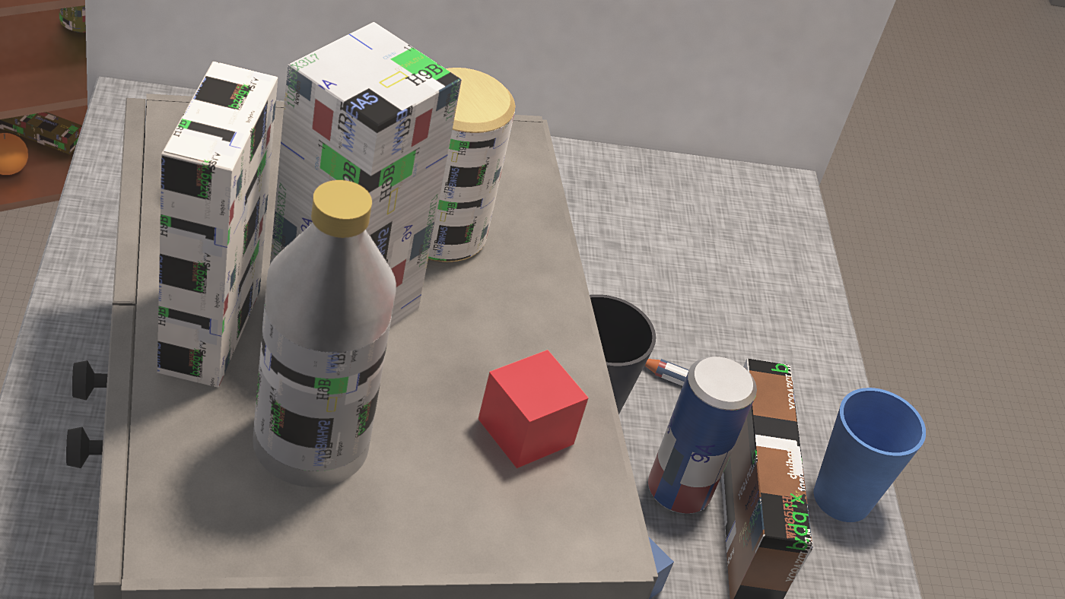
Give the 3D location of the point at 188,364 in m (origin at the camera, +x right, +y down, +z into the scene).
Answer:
(-0.208, 0.039, 0.909)

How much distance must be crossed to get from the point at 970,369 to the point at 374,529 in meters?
1.979

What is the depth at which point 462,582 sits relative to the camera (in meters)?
0.851

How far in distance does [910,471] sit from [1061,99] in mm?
1283

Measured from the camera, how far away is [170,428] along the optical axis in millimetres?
891

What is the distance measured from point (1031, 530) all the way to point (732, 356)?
50.12 inches

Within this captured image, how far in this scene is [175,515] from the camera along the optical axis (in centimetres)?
84.8

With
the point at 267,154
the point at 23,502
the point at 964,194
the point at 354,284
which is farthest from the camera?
the point at 964,194

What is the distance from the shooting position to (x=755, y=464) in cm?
113.4

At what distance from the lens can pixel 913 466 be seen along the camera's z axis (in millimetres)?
2456

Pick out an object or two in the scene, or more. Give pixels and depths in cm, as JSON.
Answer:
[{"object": "block", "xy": [532, 408], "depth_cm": 89.6}]

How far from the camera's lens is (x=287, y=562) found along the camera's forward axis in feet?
2.755

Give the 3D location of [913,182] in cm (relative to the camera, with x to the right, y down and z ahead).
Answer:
(76.4, -23.5, 301.9)

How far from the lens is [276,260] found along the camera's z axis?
806 millimetres

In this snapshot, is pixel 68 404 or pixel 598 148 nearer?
pixel 68 404

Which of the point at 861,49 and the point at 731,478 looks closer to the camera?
the point at 731,478

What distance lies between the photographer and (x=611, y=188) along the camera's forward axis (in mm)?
1473

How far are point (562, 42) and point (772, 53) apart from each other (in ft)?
0.668
